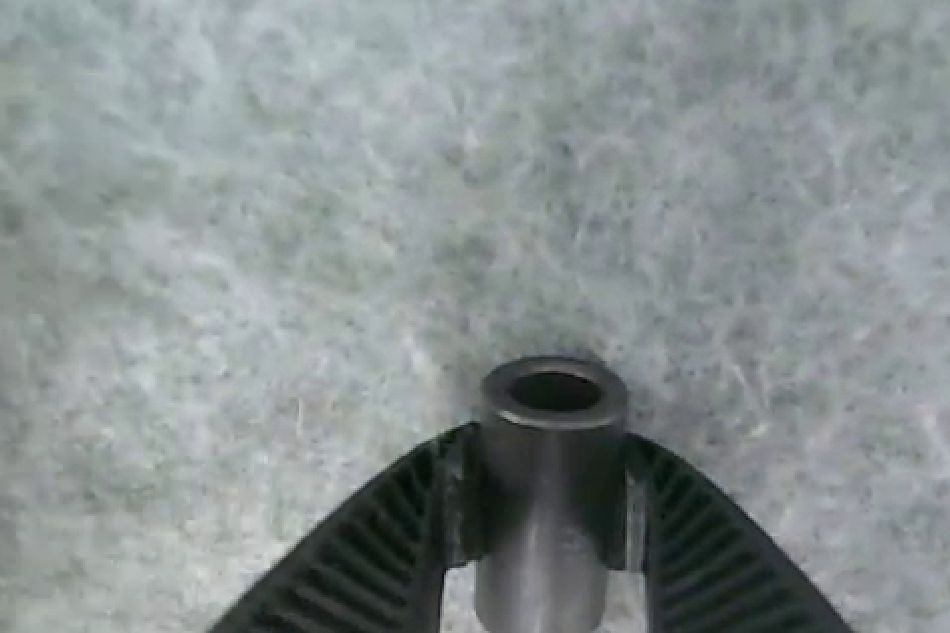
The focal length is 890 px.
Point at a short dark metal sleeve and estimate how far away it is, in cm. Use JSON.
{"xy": [554, 411], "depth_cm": 11.7}
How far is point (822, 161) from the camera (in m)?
0.112
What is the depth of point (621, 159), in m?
0.112
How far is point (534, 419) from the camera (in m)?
0.106
